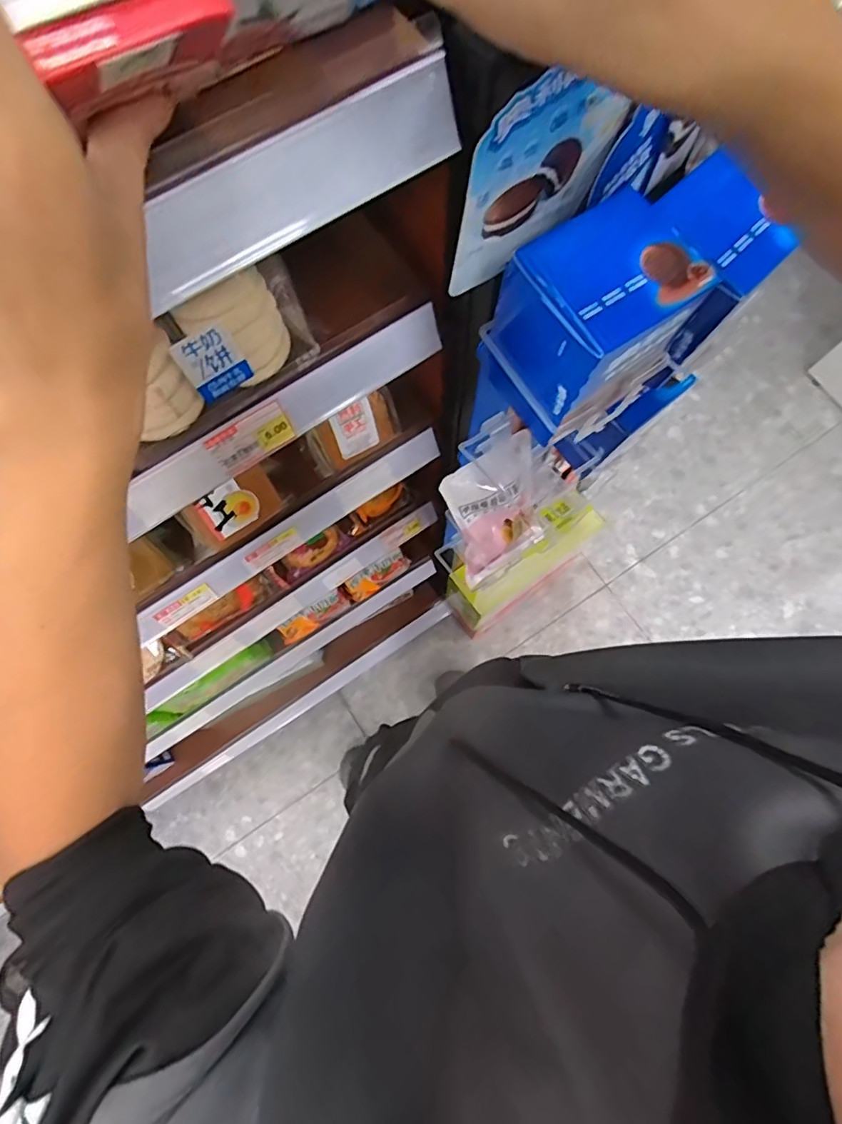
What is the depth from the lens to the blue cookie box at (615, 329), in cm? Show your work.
Edge pixels: (655, 204), (525, 425)
Actual span across the line of sight ≈ 16.3 cm
Apparent span = √((655 - 525)² + (425 - 204)²) = 256 px
Focal length ≈ 540 px
Depth = focal length · actual span / apparent span = 540 · 16.3 / 256 = 34.4 cm
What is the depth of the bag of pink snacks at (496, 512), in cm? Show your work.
Edge pixels: (489, 423), (489, 572)
Actual span across the line of sight ≈ 18.2 cm
Apparent span = 572 - 423 = 149 px
Depth = focal length · actual span / apparent span = 540 · 18.2 / 149 = 66.0 cm
